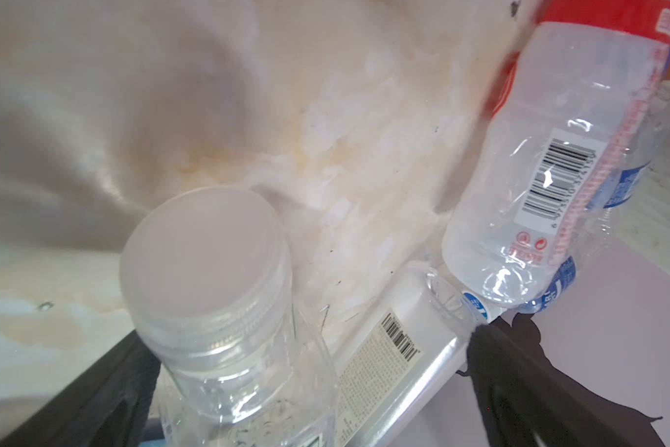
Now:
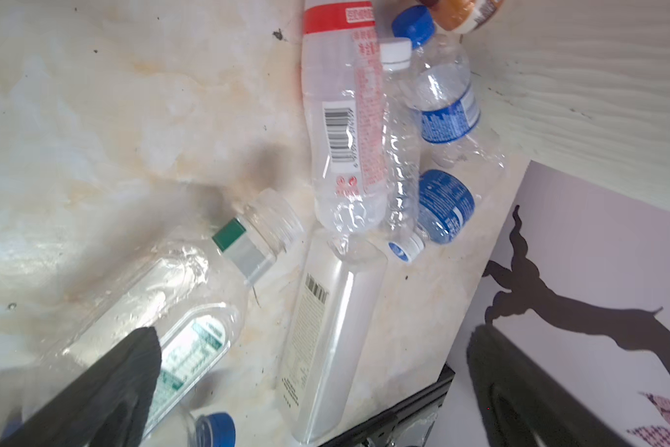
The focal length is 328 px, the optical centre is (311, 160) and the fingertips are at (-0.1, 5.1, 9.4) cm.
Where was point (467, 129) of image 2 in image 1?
[617, 202]
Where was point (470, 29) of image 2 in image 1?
out of view
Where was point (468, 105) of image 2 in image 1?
[639, 177]
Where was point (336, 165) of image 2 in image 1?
[527, 216]
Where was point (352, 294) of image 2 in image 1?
[447, 362]
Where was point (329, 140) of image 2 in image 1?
[533, 181]
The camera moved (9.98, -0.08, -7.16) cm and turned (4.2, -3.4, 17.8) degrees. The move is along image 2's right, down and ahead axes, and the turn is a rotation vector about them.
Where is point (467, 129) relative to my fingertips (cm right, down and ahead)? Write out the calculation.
In image 1: (617, 202)
Lens distortion: small
Without the rotation = (617, 202) rotated by (-4.2, 3.4, -17.8) degrees = (658, 124)
Disparity in x = 658 − 467 = 191 px
Pixels from centre = 658 − 311 = 347 px
Depth = (focal length × move right − pixels from centre × move ahead) ÷ disparity = (328 × 9.98 − 347 × (-7.16)) ÷ 191 = (3273.44 − (-2484.52)) ÷ 191 = 5757.96 ÷ 191 = 30.1 cm
Right of the camera ≈ 14.3 cm
Down from the camera ≈ -2.6 cm
From the fingertips = (right, down, depth) − fingertips = (14.3, -2.6, 30.1) − (-0.1, 5.1, 9.4) = (14.4, -7.7, 20.7) cm
If I closed now, would that point be between the fingertips? no
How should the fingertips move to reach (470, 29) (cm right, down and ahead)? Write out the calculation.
In image 1: out of view, so can't triangulate
Depth by eye ≈ 26.6 cm
Right of the camera ≈ 12.8 cm
Down from the camera ≈ -9.9 cm
From the fingertips = (right, down, depth) − fingertips = (12.8, -9.9, 26.6) − (-0.1, 5.1, 9.4) = (12.9, -15.0, 17.2) cm
If I closed now, would that point be between the fingertips? no
